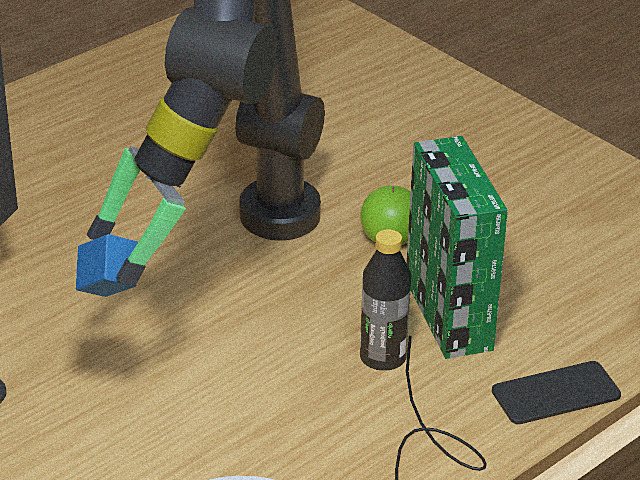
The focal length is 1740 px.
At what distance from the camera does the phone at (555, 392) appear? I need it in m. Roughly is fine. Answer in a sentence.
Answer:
The photo places the phone at (555, 392) at a depth of 2.1 meters.
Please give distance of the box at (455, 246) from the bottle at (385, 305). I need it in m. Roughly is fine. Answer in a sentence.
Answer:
The box at (455, 246) and the bottle at (385, 305) are 0.1 meters apart.
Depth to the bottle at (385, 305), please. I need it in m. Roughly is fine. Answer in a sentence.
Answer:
From the lens, the bottle at (385, 305) is about 2.0 meters away.
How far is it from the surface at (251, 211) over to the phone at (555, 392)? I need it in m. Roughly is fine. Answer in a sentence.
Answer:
A string stretched from the surface at (251, 211) to the phone at (555, 392) would measure 0.5 meters.
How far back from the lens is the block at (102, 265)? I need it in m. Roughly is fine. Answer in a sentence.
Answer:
The block at (102, 265) appears at a camera distance of 1.9 meters.
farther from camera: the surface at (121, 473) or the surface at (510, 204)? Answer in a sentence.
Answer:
Between the surface at (510, 204) and the surface at (121, 473), the one that lies farther from the camera is the surface at (510, 204).
